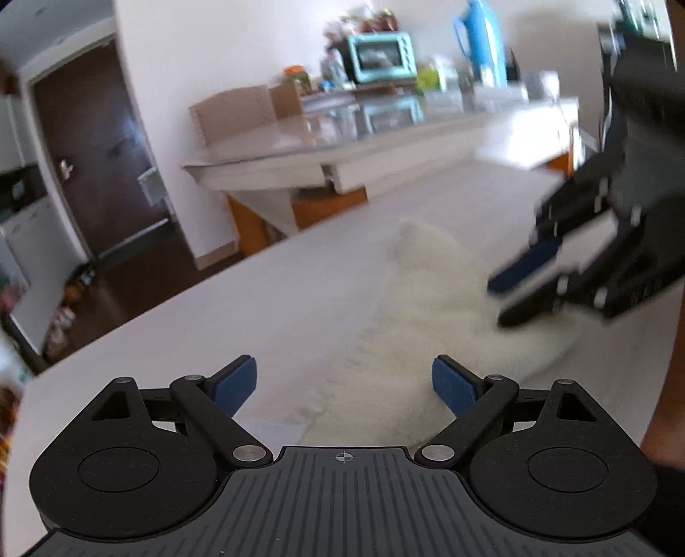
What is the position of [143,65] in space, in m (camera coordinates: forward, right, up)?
(1.148, -1.060, 1.154)

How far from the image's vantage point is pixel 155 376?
0.228 m

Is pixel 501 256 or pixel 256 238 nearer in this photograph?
pixel 501 256

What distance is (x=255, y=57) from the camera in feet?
4.716

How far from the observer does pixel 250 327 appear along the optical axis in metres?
0.258

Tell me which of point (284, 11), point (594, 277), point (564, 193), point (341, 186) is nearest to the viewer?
point (594, 277)

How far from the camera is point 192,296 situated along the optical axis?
326mm

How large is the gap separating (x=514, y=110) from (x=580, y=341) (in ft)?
1.820

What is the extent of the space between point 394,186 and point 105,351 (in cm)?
43.7

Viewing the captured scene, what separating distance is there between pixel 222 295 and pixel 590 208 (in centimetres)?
33.3

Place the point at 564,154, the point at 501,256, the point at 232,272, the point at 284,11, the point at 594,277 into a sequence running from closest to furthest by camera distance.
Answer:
1. the point at 594,277
2. the point at 501,256
3. the point at 232,272
4. the point at 564,154
5. the point at 284,11

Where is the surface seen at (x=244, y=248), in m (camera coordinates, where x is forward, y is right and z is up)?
(1.070, -0.340, 0.117)

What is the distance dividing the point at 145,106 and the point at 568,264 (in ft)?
6.114

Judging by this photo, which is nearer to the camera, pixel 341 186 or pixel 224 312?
pixel 224 312

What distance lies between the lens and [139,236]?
276.5 centimetres

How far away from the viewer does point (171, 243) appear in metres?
2.409

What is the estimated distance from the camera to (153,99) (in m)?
1.270

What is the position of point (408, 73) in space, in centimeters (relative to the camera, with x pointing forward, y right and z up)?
(163.4, 40.7, 128.4)

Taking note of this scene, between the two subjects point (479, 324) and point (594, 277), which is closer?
point (594, 277)

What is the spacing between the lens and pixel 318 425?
0.163 metres

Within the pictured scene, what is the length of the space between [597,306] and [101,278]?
10.086 ft

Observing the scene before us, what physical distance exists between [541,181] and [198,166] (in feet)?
1.896

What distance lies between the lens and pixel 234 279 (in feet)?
1.099
